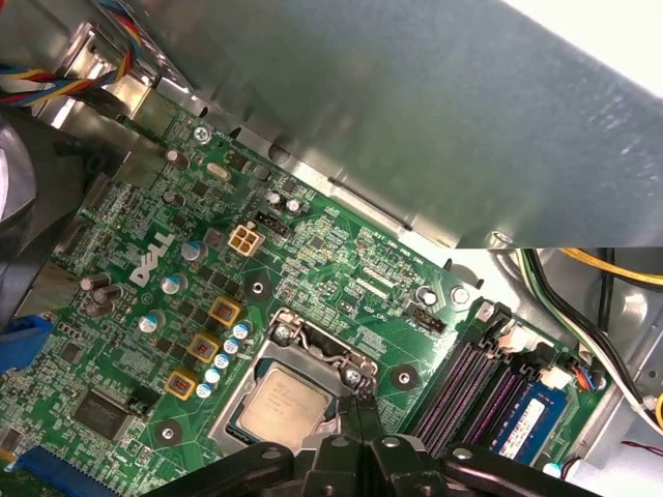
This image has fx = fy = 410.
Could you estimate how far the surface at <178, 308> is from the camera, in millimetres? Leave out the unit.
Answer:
179
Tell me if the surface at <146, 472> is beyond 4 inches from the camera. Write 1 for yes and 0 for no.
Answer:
1
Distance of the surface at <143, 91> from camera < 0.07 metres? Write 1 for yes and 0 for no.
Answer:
0
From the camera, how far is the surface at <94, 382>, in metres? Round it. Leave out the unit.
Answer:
0.18
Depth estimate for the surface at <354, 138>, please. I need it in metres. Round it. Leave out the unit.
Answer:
0.11
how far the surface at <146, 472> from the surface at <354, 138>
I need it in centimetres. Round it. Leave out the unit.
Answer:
17
